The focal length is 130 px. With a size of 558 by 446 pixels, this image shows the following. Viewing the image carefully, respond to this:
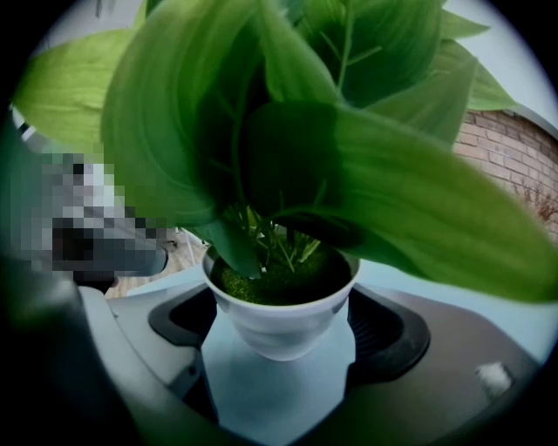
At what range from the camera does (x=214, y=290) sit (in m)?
0.071

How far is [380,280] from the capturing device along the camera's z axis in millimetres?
183

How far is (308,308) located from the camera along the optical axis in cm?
6.0

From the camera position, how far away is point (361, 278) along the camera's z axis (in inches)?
7.65

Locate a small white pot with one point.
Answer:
(279, 317)

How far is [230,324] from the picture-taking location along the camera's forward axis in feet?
0.393
